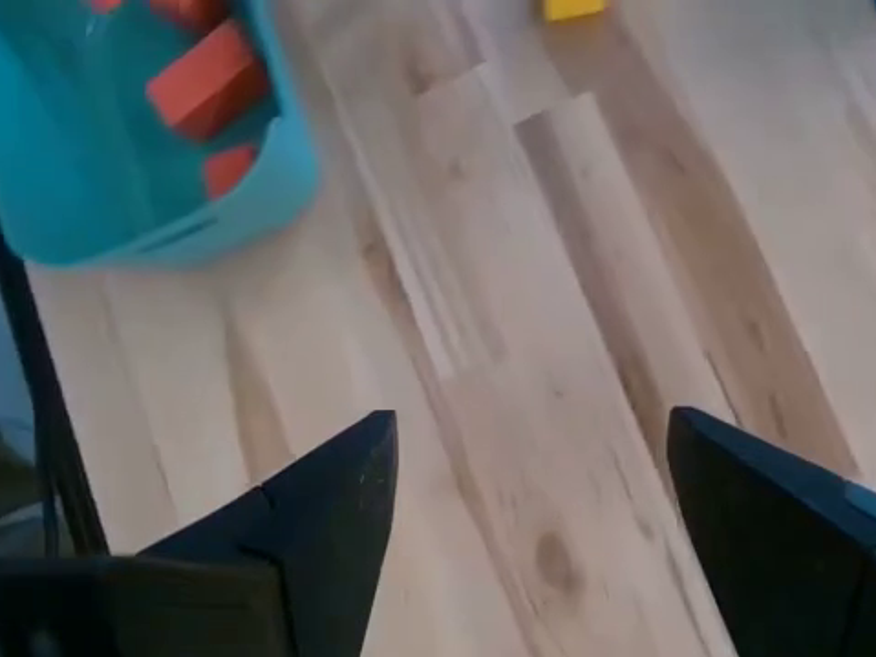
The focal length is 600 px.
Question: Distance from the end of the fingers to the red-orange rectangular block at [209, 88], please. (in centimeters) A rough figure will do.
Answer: 29

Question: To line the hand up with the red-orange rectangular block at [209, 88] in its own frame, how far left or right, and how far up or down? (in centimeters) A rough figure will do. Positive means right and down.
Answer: -16, -7

